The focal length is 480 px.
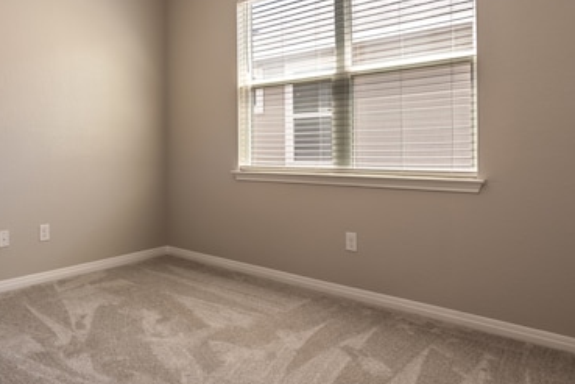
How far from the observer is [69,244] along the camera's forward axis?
11.5 feet

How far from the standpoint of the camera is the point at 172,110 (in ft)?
13.6

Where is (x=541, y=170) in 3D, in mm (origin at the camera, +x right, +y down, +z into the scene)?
(1244, -120, 2610)

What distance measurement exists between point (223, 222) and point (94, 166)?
114 centimetres

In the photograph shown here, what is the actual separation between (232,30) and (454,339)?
2.57 meters

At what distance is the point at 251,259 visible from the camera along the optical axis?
3.74 metres

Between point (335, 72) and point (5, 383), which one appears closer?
point (5, 383)

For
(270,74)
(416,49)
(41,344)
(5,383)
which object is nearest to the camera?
(5,383)

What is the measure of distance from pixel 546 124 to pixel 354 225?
1.20 meters

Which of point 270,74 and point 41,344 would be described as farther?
point 270,74

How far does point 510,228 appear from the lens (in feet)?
8.90

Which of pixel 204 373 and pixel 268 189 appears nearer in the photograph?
pixel 204 373

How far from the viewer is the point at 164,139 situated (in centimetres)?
422

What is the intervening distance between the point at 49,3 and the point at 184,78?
4.11 ft

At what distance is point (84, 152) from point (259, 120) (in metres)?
1.39

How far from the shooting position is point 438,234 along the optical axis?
293 centimetres

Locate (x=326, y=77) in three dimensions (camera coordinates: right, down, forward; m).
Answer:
(0.26, -0.79, 3.28)

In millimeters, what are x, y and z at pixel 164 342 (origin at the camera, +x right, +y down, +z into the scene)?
(-642, 769, 2488)

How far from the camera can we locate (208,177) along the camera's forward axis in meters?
3.95

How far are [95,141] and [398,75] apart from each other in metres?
2.31

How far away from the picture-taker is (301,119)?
3467 mm

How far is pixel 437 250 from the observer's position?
2941 mm

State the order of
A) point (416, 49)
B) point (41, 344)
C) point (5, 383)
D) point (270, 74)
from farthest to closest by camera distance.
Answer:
point (270, 74) > point (416, 49) > point (41, 344) > point (5, 383)
